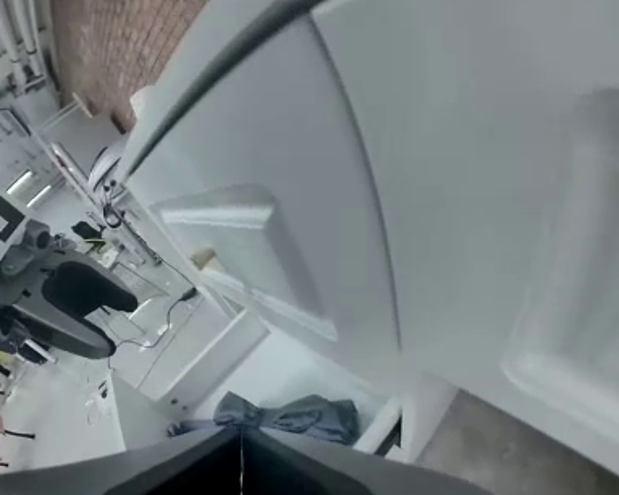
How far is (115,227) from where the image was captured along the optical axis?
1061 millimetres

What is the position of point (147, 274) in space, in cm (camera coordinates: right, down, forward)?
(-159.6, 20.2, 211.0)

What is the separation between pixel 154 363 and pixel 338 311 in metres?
1.327

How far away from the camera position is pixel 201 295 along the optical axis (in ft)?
4.572

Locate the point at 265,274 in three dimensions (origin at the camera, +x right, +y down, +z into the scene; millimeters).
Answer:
(-33, 20, 188)

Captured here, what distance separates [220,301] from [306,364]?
2.640 feet

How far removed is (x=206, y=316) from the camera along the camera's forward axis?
1210mm

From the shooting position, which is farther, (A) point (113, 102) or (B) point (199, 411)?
(A) point (113, 102)

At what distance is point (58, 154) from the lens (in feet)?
4.708

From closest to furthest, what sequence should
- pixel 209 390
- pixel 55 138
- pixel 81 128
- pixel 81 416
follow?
1. pixel 209 390
2. pixel 81 416
3. pixel 81 128
4. pixel 55 138

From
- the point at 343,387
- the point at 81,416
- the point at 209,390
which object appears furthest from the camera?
the point at 81,416

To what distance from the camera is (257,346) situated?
484 mm

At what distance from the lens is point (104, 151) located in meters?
0.996

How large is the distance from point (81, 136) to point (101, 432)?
2.326m

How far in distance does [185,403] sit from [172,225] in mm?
363

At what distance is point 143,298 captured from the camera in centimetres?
169.8

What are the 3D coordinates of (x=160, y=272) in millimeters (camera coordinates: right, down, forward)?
(-1349, 179, 1987)

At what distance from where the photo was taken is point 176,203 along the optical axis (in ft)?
0.724

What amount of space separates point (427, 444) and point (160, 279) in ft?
6.963

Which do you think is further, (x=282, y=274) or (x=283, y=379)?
(x=283, y=379)

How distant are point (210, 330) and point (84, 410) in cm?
102.0

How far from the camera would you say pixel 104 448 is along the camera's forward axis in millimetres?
622

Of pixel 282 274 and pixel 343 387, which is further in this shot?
pixel 343 387
